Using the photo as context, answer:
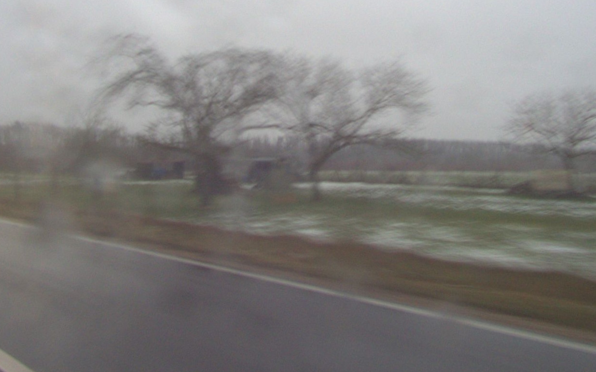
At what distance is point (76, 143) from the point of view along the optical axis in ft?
234

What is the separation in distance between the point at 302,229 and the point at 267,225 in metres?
1.66

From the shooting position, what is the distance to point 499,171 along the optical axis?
4484 centimetres

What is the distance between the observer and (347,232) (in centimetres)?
1568

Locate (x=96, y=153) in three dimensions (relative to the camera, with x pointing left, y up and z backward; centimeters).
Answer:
(3139, 491, -7291)

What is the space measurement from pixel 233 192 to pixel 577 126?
25.6 metres

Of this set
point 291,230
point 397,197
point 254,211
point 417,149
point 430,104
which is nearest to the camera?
point 291,230

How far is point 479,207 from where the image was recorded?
2681cm

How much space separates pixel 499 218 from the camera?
21.8 meters

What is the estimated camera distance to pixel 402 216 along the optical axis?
2223 cm

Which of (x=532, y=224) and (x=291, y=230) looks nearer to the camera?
(x=291, y=230)

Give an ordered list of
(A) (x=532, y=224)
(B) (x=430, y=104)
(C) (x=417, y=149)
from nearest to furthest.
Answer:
(A) (x=532, y=224)
(C) (x=417, y=149)
(B) (x=430, y=104)

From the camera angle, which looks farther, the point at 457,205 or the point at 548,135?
the point at 548,135

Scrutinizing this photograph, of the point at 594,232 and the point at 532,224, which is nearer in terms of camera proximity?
the point at 594,232

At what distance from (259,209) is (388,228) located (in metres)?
8.15

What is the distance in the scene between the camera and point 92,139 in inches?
2838

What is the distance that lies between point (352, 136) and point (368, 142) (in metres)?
1.57

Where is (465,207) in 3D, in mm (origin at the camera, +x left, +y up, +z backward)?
(-9184, -1104, -27273)

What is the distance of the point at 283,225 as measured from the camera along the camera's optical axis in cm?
1717

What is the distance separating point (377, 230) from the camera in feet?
54.1

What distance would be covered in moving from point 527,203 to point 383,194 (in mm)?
9844

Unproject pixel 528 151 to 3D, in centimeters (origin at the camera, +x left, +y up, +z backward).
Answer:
(-1679, 256, -3631)

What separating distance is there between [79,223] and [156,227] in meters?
2.21
